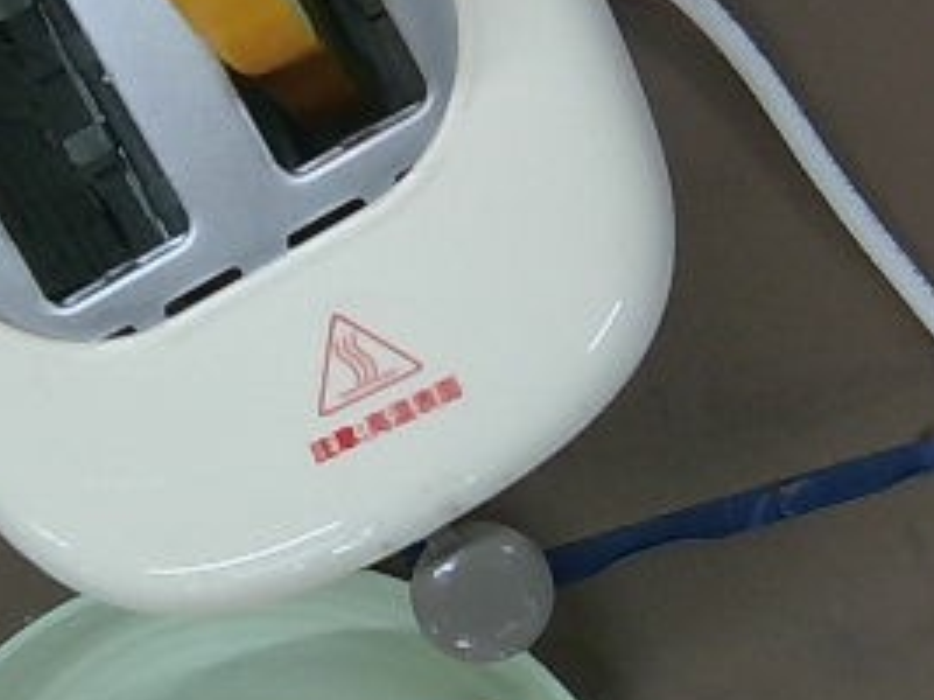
[INFO] camera-to-round grey knob at x=480, y=593 distance (cm): 26.9
[INFO] the round grey knob at x=480, y=593 aperture needed (cm): 2.2
